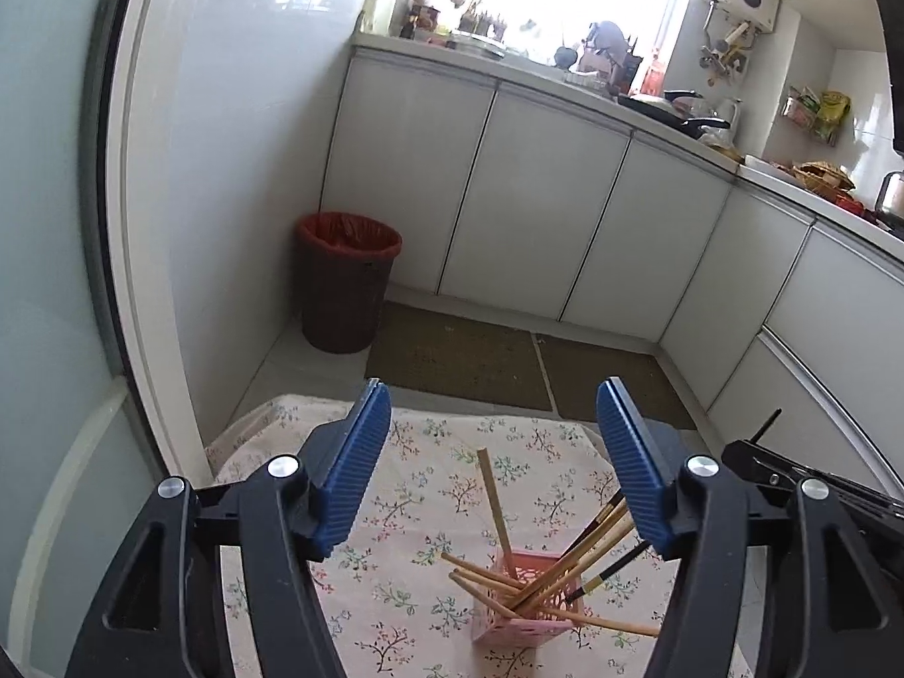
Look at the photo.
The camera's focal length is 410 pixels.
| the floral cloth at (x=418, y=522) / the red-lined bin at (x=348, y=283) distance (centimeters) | 62 |
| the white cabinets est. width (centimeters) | 39 |
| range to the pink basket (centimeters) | 26 |
